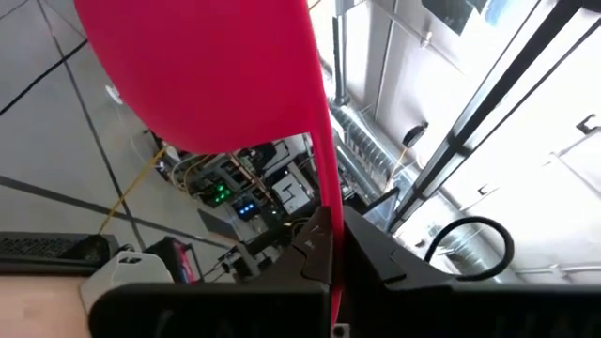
camera to pixel 198,293 distance pls
Answer in m.
0.03 m

please estimate depth for pixel 85,69
Answer in m.
3.78 m

depth from camera for pixel 75,112
Answer in m.
2.88 m

From the camera, how far is pixel 182,225, in m?
3.49 m

Estimate the distance from the camera to pixel 34,193. Answer in m.
1.77 m

